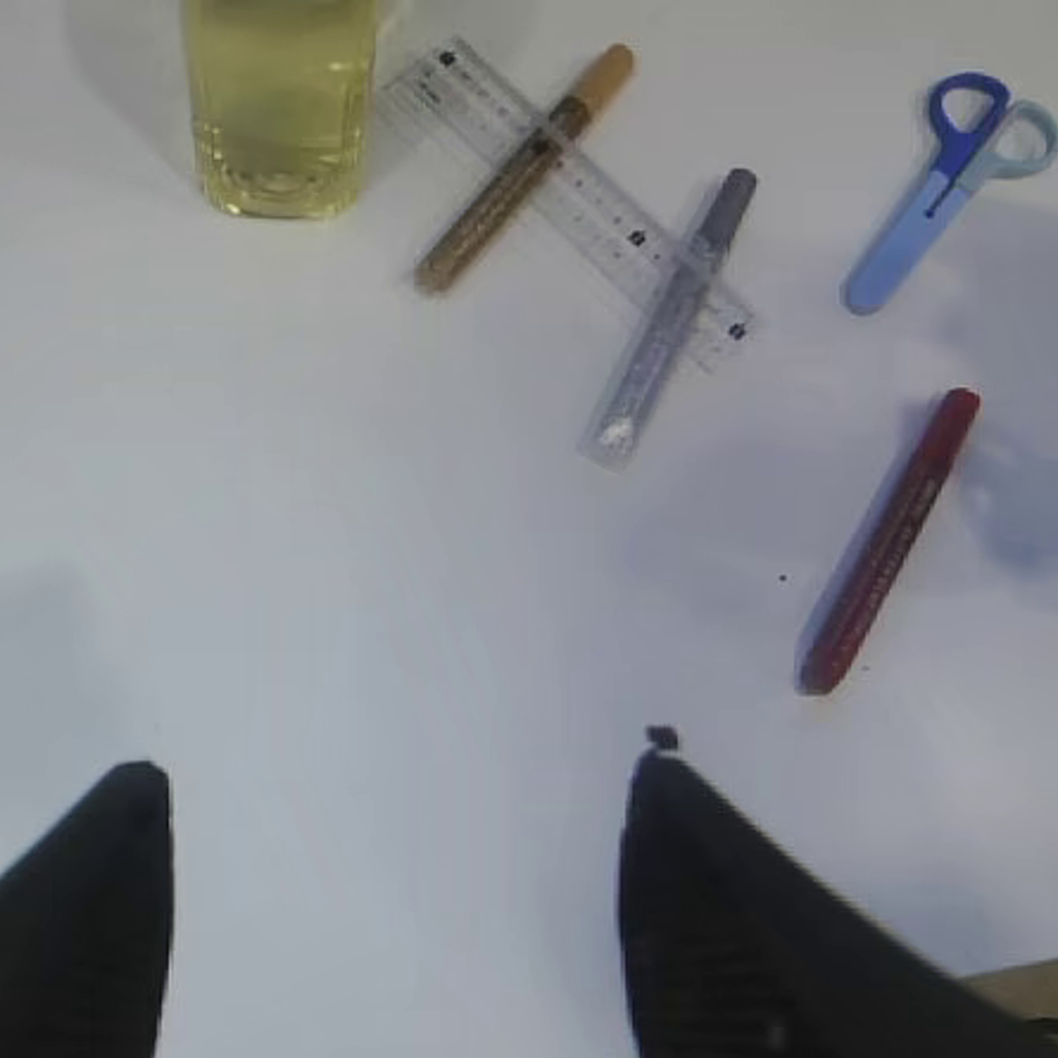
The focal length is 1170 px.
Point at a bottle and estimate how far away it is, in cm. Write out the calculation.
Position in the image: (276, 65)
Endpoints: (193, 109), (364, 109)
Apparent size = 364 - 193 = 171 px
Physical size ≈ 5.6 cm
Distance = focal length · physical size / apparent size = 1170 · 5.6 / 171 = 38.3 cm
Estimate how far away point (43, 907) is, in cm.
8.8
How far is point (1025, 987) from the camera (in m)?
0.389
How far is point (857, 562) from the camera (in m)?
0.415
